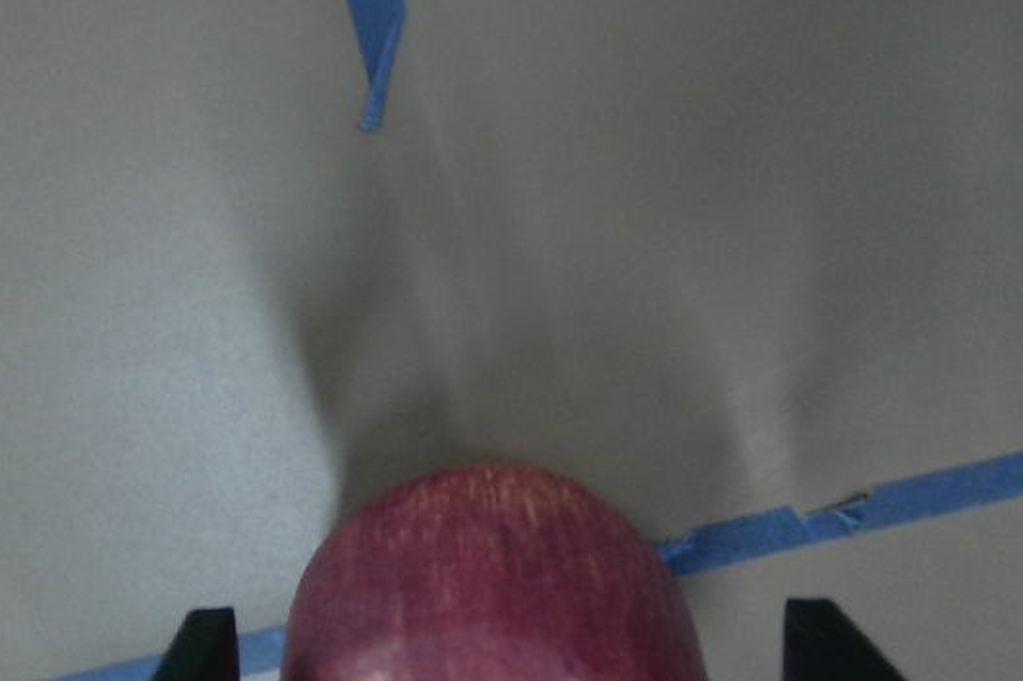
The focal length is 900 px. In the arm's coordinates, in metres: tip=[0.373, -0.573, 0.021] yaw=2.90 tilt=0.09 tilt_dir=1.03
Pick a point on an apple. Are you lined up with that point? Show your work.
Apple: pixel (497, 629)
Going straight down, the gripper lands at: (500, 562)
Error right in the image: about -0.002 m
Error up in the image: about 0.018 m, after correcting for the viewing angle (in raw pixels, the point is below the landing spot)
Image right, in the arm's axes = (cos(yaw), sin(yaw)) = (cos(2.90), sin(2.90)) = (-0.971, 0.239)
Image up, in the arm's axes = (-sin(yaw), cos(yaw)) = (-0.239, -0.971)
Move = error right * image right + error up * image up = -0.002 * (-0.971, 0.239) + 0.018 * (-0.239, -0.971) = (-0.002, -0.018) m
Target = tip + move = (0.373, -0.573) + (-0.002, -0.018) = (0.371, -0.591) m
Distance to move = sqrt((-0.002)^2 + (-0.018)^2) = 0.018 m
Lined up (within 0.02 m)? 0.018 < 0.02, so yes
